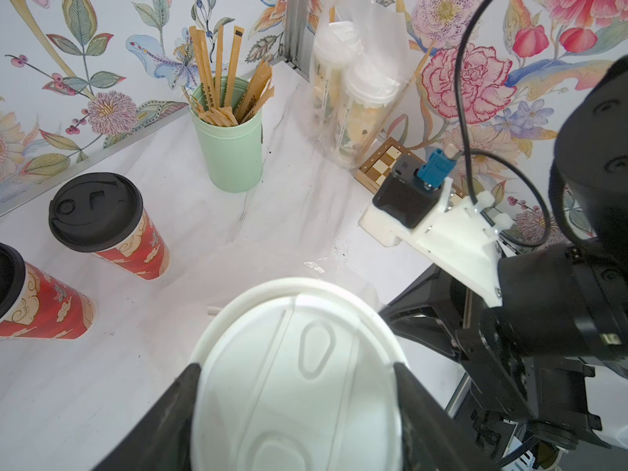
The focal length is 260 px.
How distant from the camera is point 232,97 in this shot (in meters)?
0.42

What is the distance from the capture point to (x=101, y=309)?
1.252 ft

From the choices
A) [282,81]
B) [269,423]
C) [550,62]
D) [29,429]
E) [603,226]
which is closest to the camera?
[269,423]

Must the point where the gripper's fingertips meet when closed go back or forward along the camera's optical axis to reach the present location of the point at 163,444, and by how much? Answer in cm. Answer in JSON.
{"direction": "back", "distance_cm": 2.9}

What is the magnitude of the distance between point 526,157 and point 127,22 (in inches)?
28.89

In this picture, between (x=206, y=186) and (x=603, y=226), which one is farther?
(x=206, y=186)

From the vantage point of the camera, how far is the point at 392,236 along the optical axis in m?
0.16

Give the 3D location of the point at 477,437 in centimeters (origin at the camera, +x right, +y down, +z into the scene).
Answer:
(23.4, 27.3, 40.5)

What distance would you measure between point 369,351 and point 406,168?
102 mm

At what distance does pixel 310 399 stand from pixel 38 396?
463 mm

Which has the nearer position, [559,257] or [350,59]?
[559,257]

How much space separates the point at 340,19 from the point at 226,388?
0.52 m

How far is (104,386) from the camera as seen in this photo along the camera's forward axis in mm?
348

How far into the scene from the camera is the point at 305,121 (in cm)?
60.4

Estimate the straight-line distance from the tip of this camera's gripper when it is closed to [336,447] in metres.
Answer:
0.02

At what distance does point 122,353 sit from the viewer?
1.201ft

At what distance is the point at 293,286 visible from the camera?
0.325 feet

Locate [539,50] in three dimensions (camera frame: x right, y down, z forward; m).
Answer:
(0.337, -0.262, 0.413)

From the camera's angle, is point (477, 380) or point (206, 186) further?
point (206, 186)

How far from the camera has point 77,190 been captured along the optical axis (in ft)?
0.86

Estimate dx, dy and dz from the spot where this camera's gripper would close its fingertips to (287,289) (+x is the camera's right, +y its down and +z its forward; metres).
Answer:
(-0.004, -0.030, 0.003)

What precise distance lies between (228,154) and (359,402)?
39.0 cm

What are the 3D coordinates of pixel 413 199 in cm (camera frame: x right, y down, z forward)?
(5.5, -1.9, 15.2)

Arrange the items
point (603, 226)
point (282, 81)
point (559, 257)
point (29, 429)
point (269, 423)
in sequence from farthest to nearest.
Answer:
1. point (282, 81)
2. point (29, 429)
3. point (559, 257)
4. point (603, 226)
5. point (269, 423)

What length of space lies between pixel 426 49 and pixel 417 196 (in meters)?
0.51

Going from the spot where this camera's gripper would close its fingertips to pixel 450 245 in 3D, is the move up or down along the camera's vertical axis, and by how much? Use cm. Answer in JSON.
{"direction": "up", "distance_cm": 4.3}

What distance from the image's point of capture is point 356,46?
0.42 meters
